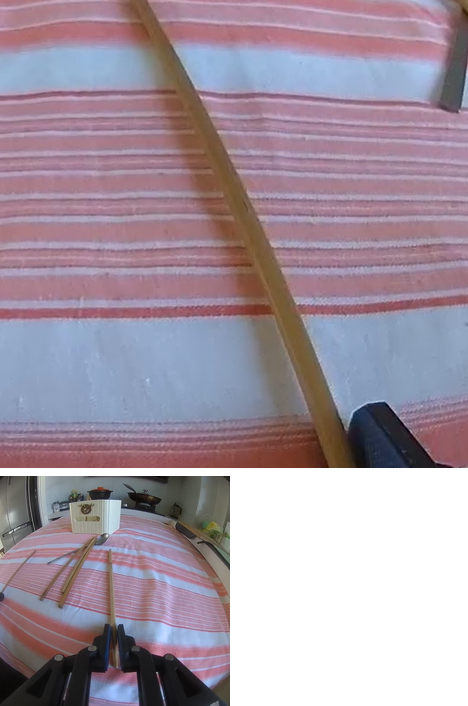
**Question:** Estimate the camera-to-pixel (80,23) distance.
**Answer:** The depth is 7.5 inches.

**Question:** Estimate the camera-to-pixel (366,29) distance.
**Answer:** The depth is 8.7 inches.

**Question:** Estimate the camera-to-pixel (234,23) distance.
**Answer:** The depth is 8.0 inches.

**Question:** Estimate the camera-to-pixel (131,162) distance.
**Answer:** The depth is 5.9 inches.

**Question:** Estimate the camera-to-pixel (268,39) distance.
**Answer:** The depth is 7.9 inches.

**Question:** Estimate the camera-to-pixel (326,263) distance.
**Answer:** The depth is 5.5 inches.

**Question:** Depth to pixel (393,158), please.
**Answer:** It's roughly 6.7 inches from the lens.

